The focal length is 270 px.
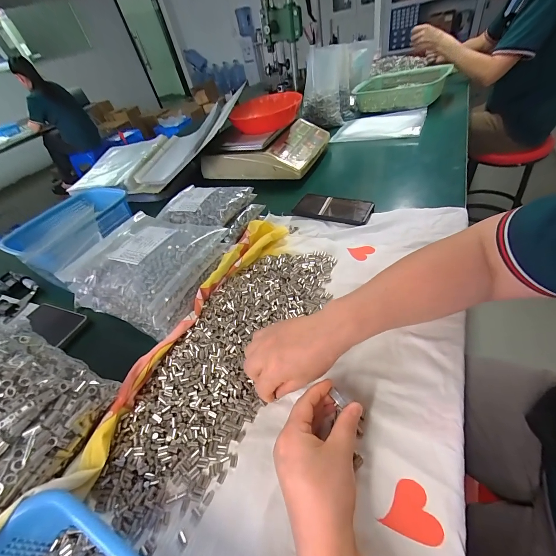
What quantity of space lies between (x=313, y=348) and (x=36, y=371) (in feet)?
0.959

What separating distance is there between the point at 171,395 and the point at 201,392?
3.6 cm

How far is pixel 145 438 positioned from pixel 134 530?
0.080 m

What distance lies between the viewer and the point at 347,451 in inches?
9.12

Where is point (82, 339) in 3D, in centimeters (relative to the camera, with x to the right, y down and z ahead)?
(-34.9, 11.0, 48.8)

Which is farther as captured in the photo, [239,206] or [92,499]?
[239,206]

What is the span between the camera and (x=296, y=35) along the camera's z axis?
126.5cm

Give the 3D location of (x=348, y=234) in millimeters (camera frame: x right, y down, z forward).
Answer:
(137, -84, 527)

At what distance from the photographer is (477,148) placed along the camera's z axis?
110.9 centimetres

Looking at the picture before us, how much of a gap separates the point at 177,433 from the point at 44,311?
467 millimetres

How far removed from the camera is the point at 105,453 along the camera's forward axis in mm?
298

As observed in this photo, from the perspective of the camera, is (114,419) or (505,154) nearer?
(114,419)

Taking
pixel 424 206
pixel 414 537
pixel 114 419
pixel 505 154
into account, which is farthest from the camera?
pixel 505 154

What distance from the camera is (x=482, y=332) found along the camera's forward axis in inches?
18.42

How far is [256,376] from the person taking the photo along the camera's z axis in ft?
1.030

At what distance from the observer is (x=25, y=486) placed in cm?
26.0

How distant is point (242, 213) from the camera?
1.849ft

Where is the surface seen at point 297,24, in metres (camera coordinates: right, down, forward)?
(0.088, -1.133, 1.225)

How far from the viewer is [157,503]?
282 millimetres

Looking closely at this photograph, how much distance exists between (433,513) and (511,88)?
130.3cm

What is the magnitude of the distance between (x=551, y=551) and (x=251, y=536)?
334 millimetres

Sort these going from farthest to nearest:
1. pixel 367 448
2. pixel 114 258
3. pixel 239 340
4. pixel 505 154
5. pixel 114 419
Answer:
pixel 505 154
pixel 114 258
pixel 239 340
pixel 114 419
pixel 367 448

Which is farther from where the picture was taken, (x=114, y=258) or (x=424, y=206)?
(x=424, y=206)
